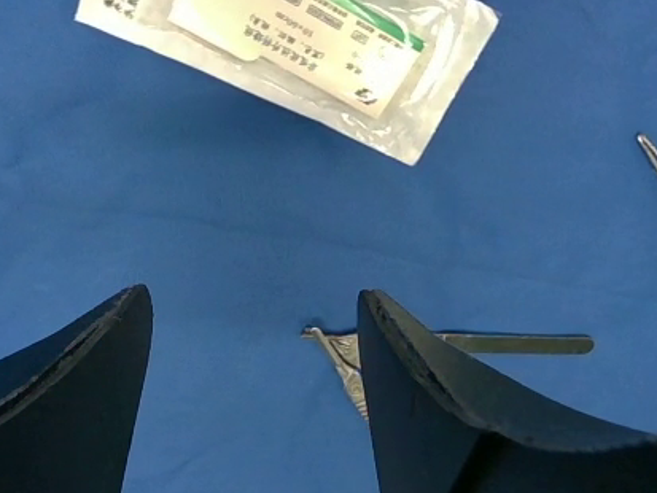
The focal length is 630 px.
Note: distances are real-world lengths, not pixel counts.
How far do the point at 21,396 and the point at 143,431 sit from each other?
0.21m

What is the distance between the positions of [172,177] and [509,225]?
0.13 m

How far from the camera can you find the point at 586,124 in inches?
9.28

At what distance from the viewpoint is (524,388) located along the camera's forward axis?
0.09 meters

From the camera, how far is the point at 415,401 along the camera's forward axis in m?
0.09

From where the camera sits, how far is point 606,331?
276mm

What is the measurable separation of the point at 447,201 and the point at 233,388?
0.12 m

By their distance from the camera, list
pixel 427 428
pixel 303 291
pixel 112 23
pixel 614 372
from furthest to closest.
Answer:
pixel 614 372 → pixel 303 291 → pixel 112 23 → pixel 427 428

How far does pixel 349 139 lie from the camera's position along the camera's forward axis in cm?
23.0

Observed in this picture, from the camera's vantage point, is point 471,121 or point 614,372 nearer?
point 471,121

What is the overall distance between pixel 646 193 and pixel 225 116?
164 millimetres

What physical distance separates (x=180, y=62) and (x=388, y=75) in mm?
72

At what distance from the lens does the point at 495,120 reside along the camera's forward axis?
0.23m

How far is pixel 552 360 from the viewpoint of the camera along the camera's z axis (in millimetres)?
280

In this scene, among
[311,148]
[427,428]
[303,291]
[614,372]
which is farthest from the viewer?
[614,372]

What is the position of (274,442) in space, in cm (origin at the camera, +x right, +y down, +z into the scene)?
(-2.5, 9.0, 28.8)

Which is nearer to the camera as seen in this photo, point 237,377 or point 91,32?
point 91,32

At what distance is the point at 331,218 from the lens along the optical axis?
24.2 cm

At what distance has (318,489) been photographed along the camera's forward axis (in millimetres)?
302

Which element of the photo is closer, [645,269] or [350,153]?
[350,153]

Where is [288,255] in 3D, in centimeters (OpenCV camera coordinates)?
(-1.6, 0.3, 24.8)

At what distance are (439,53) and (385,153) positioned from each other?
0.04m

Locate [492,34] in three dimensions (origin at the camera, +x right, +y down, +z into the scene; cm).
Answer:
(5.6, -7.3, 21.8)
